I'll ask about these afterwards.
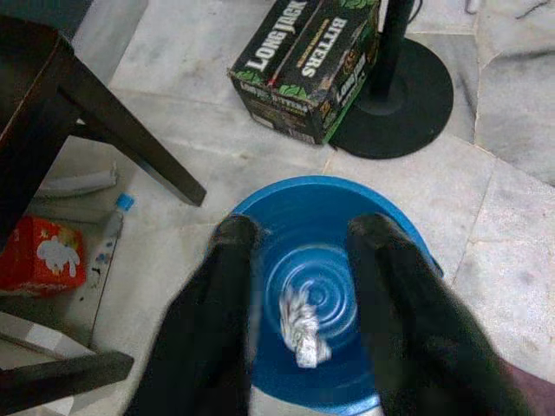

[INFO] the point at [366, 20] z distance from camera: 587 millimetres.
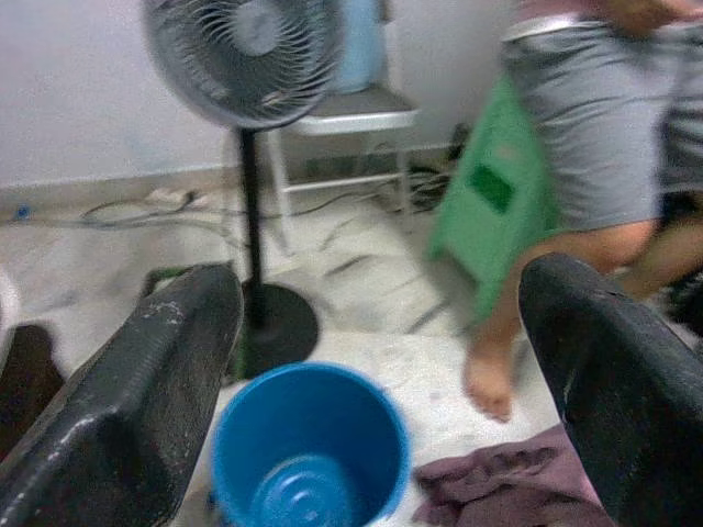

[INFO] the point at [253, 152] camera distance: 777 millimetres.
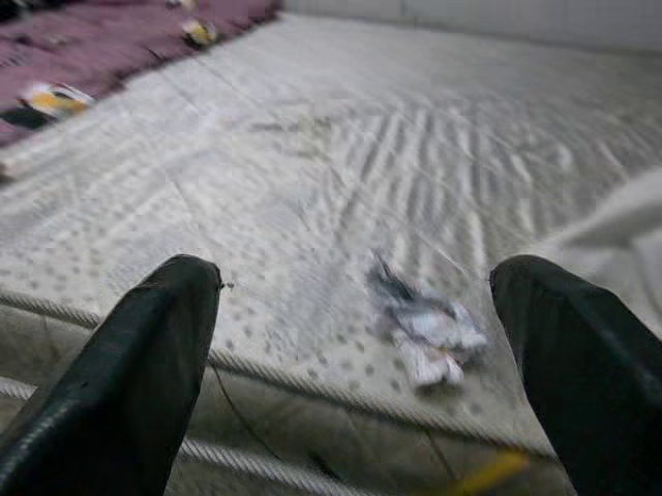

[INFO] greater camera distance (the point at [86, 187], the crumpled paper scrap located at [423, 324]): The point at [86, 187].
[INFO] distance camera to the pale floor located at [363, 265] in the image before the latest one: 1268 millimetres.
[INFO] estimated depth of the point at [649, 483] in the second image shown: 62 millimetres.
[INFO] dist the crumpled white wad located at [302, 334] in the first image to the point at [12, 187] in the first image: 445 millimetres.
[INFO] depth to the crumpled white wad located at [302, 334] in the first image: 579 millimetres.
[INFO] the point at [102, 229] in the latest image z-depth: 415 millimetres.
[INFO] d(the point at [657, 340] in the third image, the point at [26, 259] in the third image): 447 millimetres.
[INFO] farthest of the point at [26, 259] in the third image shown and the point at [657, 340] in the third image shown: The point at [26, 259] in the third image shown.
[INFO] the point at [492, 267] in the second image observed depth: 1083 millimetres.
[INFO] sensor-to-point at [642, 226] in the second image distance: 701 millimetres.
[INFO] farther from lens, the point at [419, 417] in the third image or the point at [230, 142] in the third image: The point at [230, 142] in the third image.
